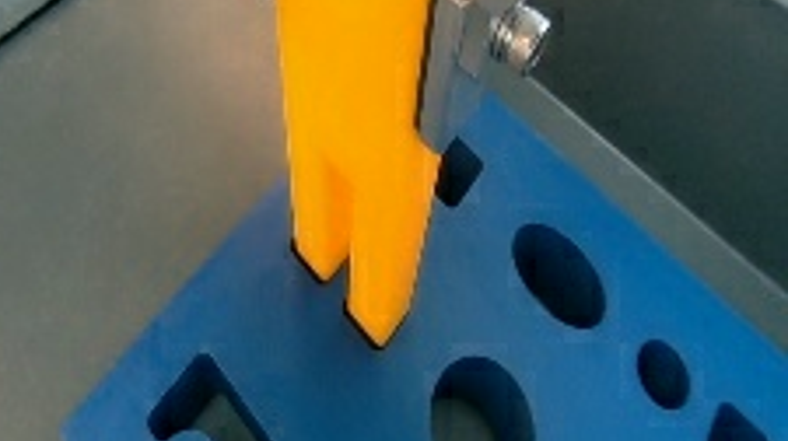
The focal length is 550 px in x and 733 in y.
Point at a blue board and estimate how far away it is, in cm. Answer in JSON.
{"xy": [639, 425], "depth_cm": 22.0}
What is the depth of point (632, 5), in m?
0.306
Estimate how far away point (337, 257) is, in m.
0.234
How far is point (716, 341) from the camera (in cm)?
23.6
